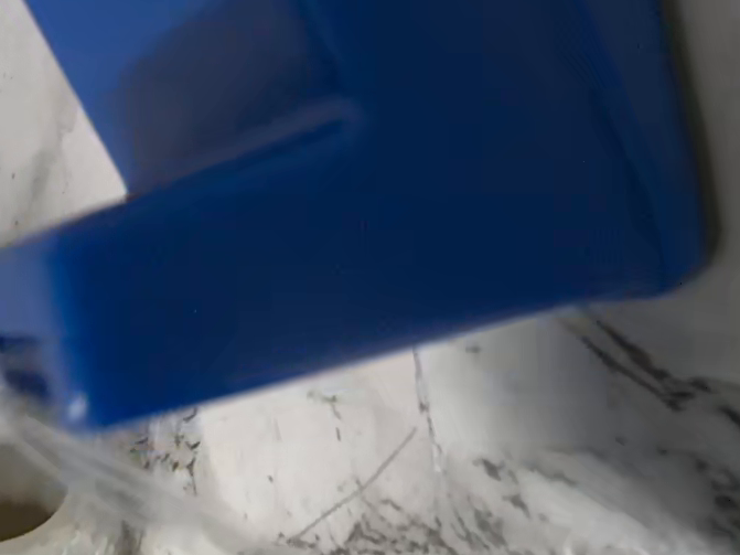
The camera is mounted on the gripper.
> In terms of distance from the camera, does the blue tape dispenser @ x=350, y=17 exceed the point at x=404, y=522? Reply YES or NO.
NO
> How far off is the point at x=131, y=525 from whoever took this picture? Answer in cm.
24.7cm
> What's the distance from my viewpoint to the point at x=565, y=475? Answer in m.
0.102m
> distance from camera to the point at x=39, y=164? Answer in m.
0.254m
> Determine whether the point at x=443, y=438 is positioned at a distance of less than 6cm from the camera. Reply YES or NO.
NO
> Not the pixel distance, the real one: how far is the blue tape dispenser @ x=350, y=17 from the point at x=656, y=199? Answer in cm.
3.5cm
